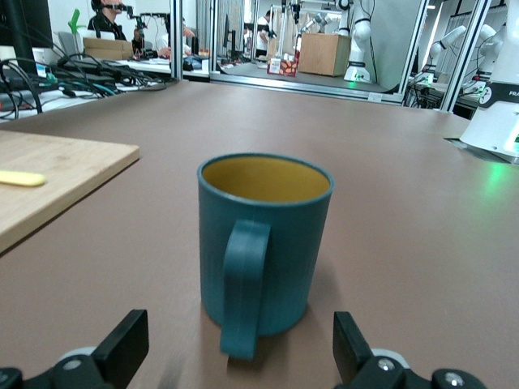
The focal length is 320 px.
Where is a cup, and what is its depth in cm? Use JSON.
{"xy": [253, 299], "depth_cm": 14.8}
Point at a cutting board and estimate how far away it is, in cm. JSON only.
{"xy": [76, 165], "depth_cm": 37.0}
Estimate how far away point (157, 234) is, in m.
0.29
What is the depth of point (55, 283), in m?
0.22
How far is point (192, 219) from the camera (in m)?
0.32
